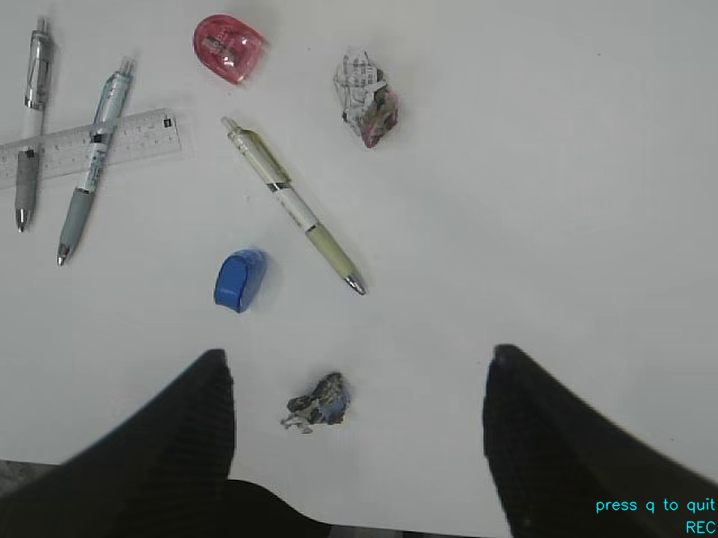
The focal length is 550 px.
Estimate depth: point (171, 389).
Its depth is about 10 centimetres.
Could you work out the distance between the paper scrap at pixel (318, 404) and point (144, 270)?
Estimated: 15 centimetres.
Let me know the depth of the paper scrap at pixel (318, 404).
I'd estimate 34 centimetres.
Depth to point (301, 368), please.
37 centimetres, roughly.
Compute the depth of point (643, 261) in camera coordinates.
Somewhere near 34 centimetres.
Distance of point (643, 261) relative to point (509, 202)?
Approximately 9 centimetres.
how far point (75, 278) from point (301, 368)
That's roughly 17 centimetres.
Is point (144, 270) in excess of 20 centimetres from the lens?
Yes
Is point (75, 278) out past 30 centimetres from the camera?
Yes
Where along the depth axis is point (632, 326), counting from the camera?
34 centimetres, roughly.
